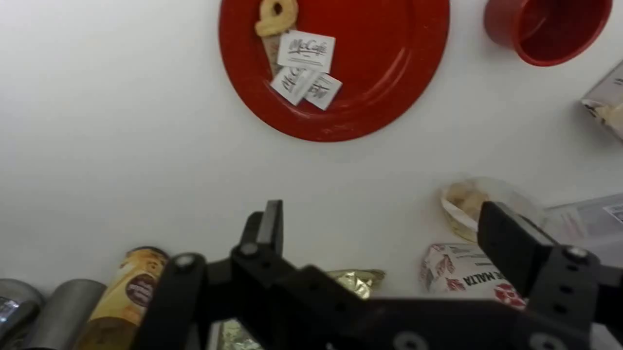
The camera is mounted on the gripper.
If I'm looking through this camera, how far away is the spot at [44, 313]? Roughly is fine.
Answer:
0.56 m.
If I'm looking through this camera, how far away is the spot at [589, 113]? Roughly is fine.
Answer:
0.48 m.
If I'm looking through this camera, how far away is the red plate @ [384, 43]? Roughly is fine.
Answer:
0.43 m.
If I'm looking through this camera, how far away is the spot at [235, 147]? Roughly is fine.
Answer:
0.49 m.
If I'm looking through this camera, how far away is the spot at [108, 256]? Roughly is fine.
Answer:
0.58 m.
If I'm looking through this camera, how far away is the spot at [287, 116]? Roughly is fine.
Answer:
0.46 m.
